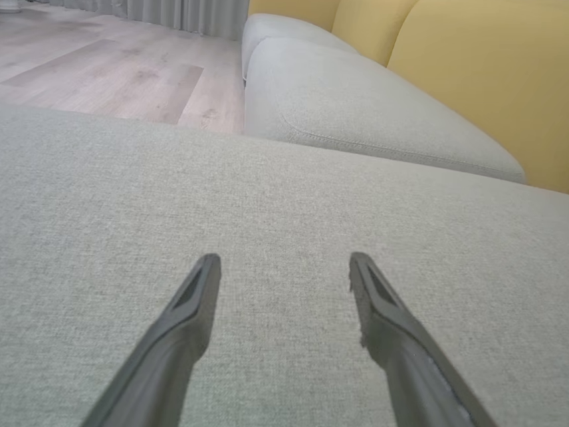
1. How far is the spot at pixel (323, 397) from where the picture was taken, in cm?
13.8
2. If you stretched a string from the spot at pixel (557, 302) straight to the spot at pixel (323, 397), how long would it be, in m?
0.196
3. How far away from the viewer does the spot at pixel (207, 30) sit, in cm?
327.2
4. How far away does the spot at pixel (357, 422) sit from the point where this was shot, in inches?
5.2
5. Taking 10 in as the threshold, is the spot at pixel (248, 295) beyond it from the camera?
no
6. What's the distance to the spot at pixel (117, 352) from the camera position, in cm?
13.5
